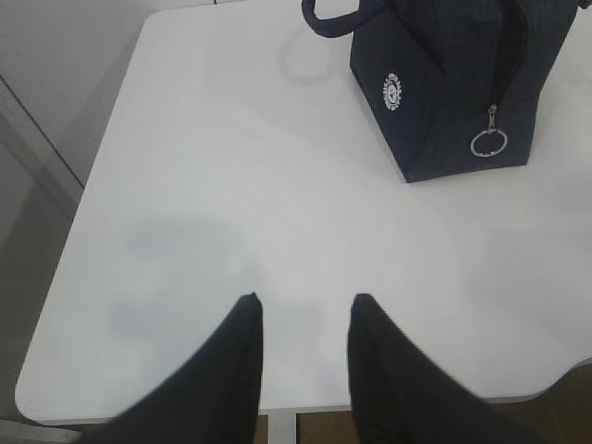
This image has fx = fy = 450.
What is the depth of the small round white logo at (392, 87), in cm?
41.4
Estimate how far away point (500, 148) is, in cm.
40.3
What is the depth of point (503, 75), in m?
0.349
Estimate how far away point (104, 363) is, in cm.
37.1
